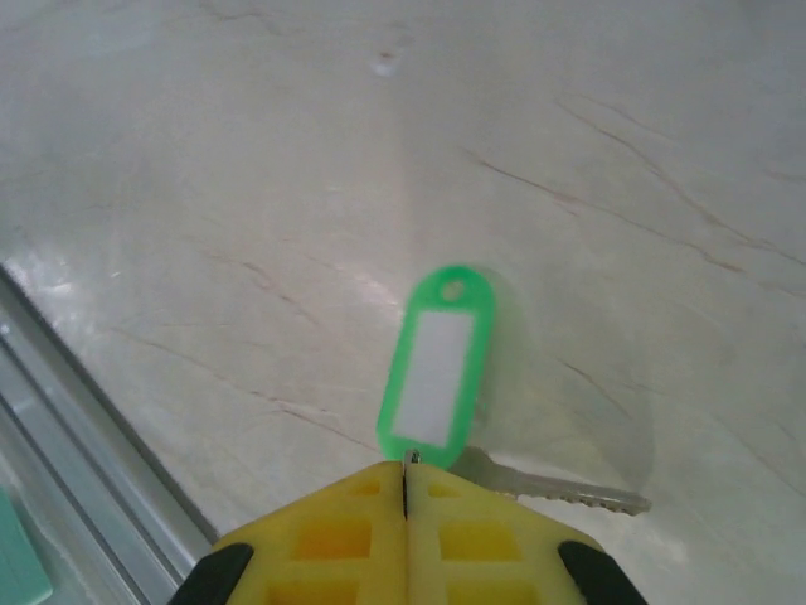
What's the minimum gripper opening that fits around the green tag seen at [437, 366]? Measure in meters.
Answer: Around 0.021 meters
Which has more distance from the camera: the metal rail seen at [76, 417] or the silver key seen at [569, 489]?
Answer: The metal rail
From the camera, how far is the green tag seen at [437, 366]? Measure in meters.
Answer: Around 0.112 meters
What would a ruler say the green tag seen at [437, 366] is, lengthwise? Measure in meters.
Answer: Around 0.044 meters
